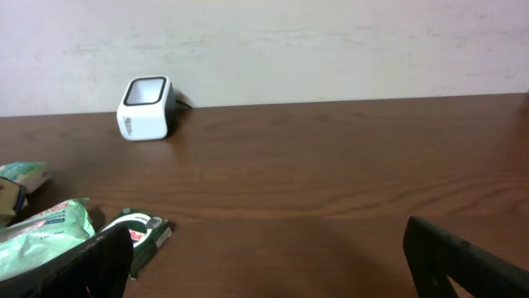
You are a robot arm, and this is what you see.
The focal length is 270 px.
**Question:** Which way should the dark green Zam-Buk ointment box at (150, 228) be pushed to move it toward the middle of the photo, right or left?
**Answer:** right

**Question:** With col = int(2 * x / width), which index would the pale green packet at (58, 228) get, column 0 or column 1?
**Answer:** column 0

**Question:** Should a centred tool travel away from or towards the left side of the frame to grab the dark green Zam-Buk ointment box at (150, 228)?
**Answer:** towards

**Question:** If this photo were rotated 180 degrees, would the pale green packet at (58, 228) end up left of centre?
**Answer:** no

